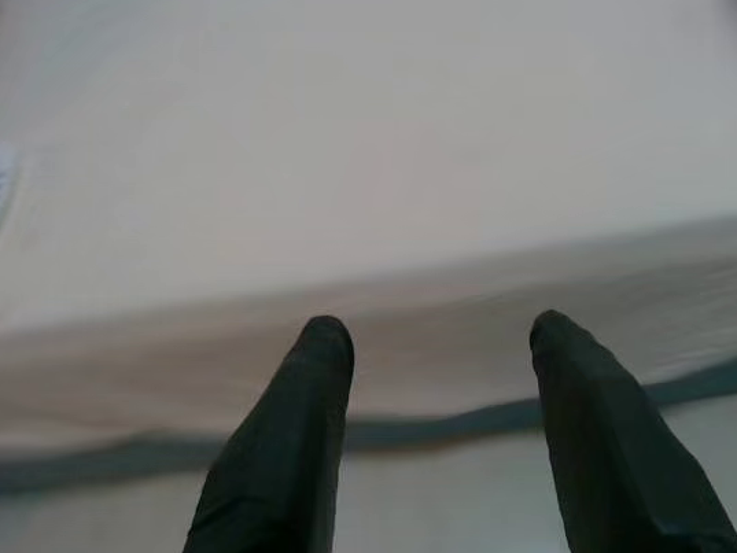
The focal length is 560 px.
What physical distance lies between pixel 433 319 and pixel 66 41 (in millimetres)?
660

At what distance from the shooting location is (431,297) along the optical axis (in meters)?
0.459

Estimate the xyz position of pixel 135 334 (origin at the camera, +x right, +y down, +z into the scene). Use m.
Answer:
(-0.201, 0.050, 0.495)

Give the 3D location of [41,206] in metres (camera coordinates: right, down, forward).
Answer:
(-0.319, -0.069, 0.563)

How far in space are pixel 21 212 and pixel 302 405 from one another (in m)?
0.597

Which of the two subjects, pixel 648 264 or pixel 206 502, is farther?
pixel 648 264

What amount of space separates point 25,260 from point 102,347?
113 millimetres

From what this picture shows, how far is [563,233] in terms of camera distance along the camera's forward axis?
0.442m

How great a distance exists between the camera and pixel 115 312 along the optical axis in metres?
0.483

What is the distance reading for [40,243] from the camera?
1.753 feet

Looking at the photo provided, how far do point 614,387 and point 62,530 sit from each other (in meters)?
1.002

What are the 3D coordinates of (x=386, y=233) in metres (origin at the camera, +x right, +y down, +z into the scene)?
(0.015, -0.035, 0.465)

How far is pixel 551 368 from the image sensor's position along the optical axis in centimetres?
9.1

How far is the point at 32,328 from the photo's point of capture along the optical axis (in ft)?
1.625

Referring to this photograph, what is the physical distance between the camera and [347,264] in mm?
457

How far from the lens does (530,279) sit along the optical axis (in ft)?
1.486

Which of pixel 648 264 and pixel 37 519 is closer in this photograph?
pixel 648 264

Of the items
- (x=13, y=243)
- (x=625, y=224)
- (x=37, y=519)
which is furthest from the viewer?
(x=37, y=519)

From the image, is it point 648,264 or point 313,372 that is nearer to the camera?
point 313,372

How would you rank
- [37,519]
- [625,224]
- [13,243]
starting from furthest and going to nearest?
[37,519], [13,243], [625,224]

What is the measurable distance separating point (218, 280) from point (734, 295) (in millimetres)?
448

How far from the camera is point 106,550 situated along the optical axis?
841mm

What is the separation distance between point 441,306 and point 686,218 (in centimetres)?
20.8
